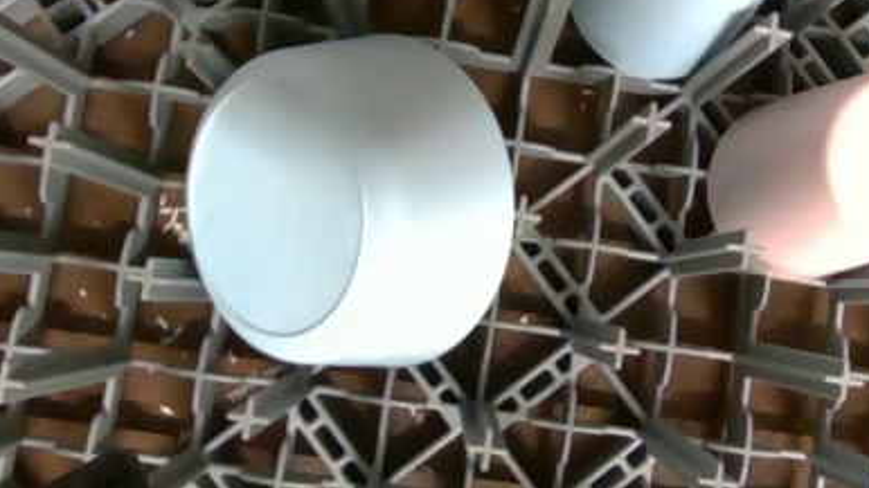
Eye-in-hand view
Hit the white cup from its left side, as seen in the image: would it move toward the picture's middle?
no
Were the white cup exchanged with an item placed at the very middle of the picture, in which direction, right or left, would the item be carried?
right
